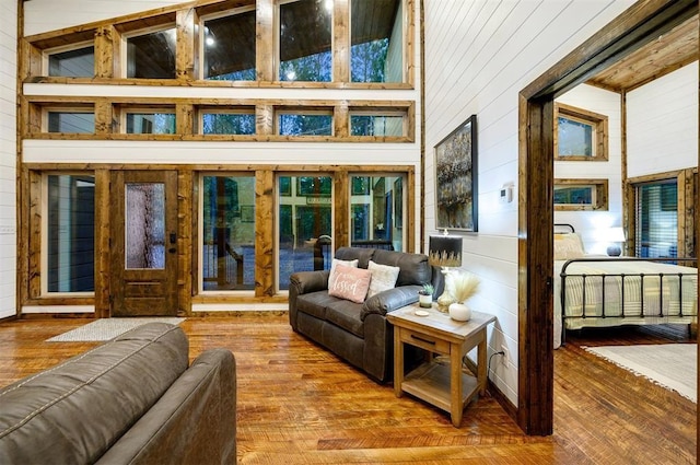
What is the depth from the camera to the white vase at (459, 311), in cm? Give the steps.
Edges: (448, 312), (471, 312)
Physical size across the view: about 16.8 cm
Apparent size = 471 - 448 = 23 px
Focal length: about 300 px
Distance = focal length * physical size / apparent size = 300 * 16.8 / 23 = 219.1 cm
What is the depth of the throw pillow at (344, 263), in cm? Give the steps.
Edges: (328, 280), (358, 260)
Physical size across the view: about 41.9 cm
Apparent size = sqrt((358 - 328)^2 + (280 - 260)^2) = 36 px
Distance = focal length * physical size / apparent size = 300 * 41.9 / 36 = 349.2 cm
